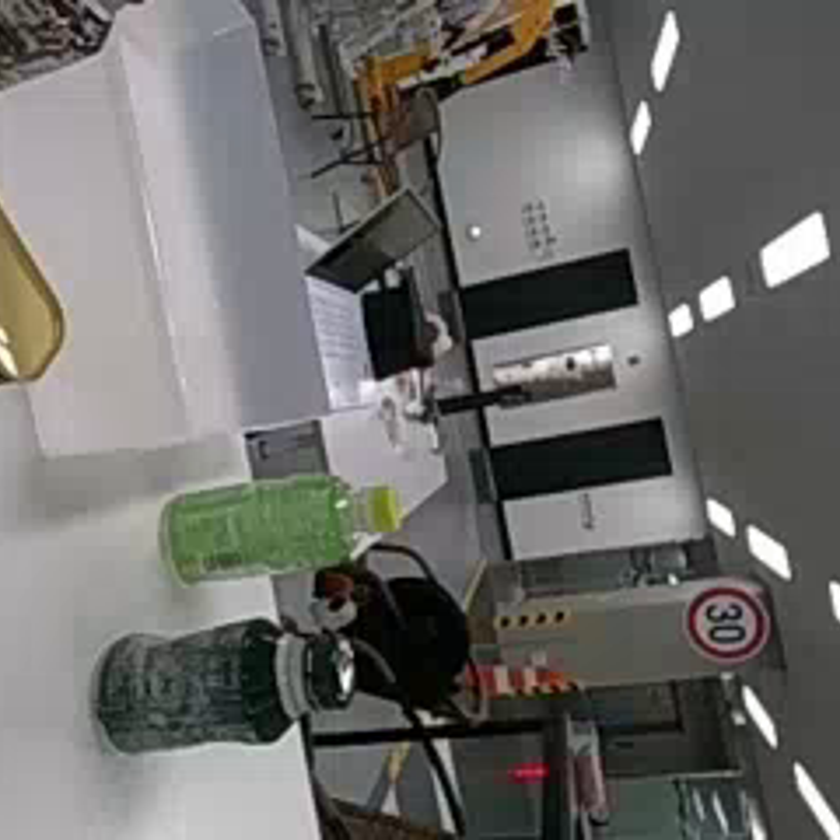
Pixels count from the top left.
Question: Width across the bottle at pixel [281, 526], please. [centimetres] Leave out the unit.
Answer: 6.2

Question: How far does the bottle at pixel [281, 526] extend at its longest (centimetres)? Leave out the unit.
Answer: 16.0

